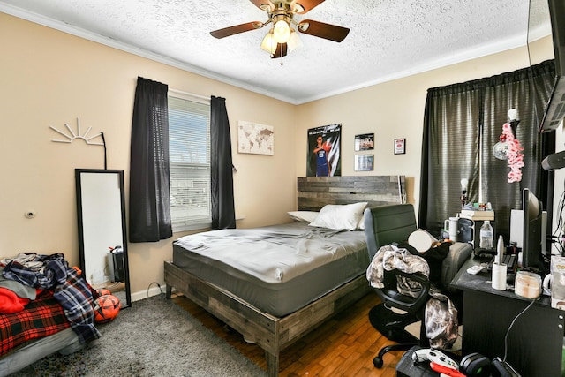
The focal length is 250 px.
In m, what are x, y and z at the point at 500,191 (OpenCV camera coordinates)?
(2.16, 0.03, 2.50)

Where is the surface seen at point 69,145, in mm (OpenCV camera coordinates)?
(-1925, -391, 2289)

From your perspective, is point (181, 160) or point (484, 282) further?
point (181, 160)

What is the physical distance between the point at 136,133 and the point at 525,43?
154 inches

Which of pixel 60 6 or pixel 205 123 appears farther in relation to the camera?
pixel 205 123

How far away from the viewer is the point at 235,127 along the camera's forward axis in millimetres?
3535

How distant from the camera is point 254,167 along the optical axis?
12.4 ft

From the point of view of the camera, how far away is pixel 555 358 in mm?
1130

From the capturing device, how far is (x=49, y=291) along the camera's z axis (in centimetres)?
191

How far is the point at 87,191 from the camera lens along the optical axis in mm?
2365

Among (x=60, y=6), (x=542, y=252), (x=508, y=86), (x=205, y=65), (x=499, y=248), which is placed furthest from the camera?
(x=205, y=65)

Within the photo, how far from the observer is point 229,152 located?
3344 mm

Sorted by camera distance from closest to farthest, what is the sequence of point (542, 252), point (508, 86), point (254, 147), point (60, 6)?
point (542, 252) < point (60, 6) < point (508, 86) < point (254, 147)

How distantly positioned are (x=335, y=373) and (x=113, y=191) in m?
2.49

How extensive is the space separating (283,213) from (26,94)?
3.25 metres

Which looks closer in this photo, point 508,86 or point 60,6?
point 60,6

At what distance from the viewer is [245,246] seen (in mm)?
2291

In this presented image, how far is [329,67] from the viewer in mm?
3070

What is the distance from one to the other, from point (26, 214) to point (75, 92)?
1135 millimetres

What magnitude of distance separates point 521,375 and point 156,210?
297 centimetres

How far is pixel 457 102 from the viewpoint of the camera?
2.77 meters

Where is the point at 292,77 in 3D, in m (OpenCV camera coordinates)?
(0.14, -1.48, 3.38)

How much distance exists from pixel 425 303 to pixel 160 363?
1.80 metres
